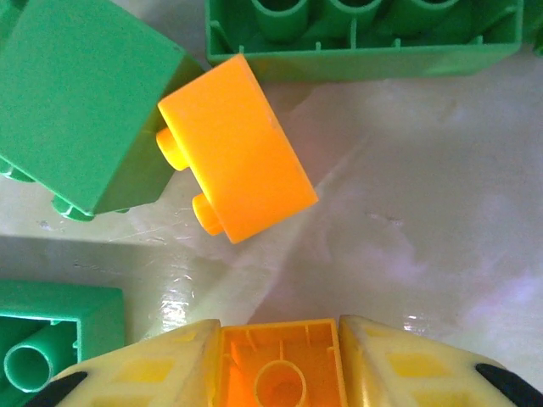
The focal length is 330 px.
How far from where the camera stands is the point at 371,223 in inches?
3.68

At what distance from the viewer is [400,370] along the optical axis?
0.069 m

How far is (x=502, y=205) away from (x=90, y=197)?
0.103m

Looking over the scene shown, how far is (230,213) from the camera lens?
0.210 ft

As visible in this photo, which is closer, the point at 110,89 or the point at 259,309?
the point at 110,89

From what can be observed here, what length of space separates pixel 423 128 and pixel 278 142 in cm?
4.9

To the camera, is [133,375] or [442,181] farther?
[442,181]

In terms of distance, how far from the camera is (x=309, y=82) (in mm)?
91

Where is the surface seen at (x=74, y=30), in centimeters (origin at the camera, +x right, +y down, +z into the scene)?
(-3.8, -3.4, 6.3)

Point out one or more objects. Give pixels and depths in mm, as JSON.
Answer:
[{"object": "orange brick", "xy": [280, 382], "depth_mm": 85}, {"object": "long green brick", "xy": [365, 38], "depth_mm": 82}, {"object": "green block", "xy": [77, 111], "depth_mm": 64}]

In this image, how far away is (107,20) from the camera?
6.2 cm

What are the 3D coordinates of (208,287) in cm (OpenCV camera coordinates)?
(-2.0, 2.5, 9.9)

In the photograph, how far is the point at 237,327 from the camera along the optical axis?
0.088 meters

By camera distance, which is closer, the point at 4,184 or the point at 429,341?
the point at 429,341

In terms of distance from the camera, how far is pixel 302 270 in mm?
96

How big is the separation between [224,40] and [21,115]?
4.5 centimetres

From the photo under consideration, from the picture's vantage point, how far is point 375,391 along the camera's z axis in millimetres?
61

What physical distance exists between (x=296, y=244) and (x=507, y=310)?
0.206 feet
